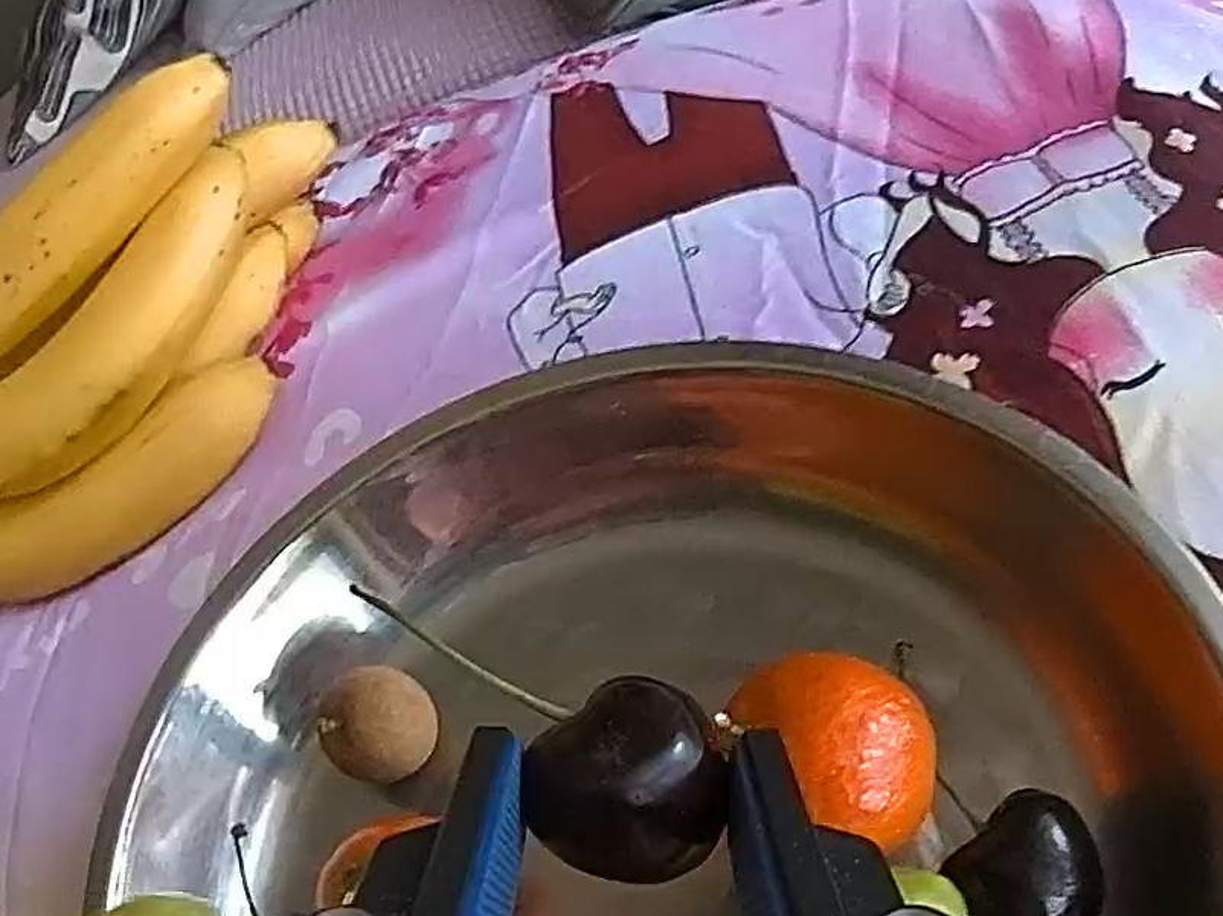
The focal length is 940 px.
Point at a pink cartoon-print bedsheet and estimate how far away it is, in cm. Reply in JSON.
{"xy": [903, 70], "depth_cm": 30.1}
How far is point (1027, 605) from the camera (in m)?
0.175
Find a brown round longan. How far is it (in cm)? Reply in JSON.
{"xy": [375, 726], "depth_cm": 19.0}
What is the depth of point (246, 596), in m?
0.206
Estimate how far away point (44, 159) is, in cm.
51.3
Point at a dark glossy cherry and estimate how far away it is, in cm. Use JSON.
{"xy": [624, 778], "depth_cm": 11.4}
